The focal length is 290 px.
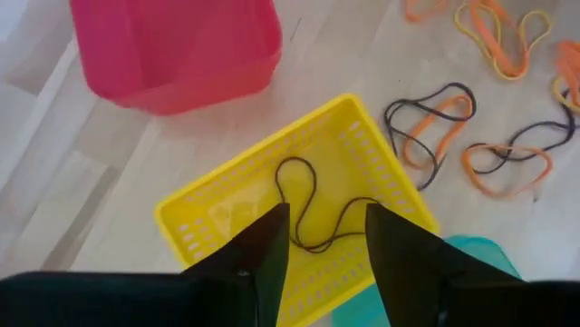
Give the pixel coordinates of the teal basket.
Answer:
(472,251)

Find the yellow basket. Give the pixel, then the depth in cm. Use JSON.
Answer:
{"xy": [191, 213], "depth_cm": 21.3}

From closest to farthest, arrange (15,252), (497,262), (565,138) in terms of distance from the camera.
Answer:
(497,262) → (15,252) → (565,138)

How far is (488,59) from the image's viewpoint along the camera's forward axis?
0.863ft

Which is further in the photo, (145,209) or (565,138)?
(565,138)

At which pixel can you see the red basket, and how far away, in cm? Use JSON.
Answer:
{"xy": [171, 45], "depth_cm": 25.0}

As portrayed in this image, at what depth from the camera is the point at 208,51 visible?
251 mm

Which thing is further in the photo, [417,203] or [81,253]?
[81,253]

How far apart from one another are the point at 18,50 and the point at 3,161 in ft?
0.308

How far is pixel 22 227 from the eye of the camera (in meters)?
0.232

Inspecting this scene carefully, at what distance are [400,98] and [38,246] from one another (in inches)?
12.66

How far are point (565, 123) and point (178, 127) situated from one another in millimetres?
340

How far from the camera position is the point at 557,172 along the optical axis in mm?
255

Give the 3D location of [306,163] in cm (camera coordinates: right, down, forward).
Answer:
(1.2, -0.3, 24.2)

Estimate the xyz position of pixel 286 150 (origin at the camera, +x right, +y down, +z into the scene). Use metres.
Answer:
(-0.004, -0.013, 0.223)

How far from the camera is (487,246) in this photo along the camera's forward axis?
0.613 feet

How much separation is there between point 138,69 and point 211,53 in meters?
0.063

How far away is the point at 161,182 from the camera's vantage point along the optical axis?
0.787 feet

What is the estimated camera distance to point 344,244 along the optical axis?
0.238 meters

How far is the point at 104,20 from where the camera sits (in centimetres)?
22.4
